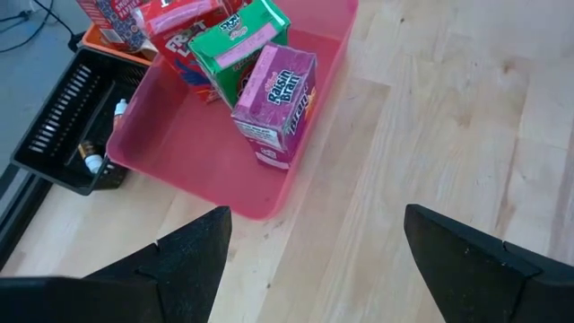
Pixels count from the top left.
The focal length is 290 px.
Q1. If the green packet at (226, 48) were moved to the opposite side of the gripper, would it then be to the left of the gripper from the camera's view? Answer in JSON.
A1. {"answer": "no"}

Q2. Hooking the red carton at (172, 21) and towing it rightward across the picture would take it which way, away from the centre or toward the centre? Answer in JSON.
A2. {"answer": "toward the centre"}

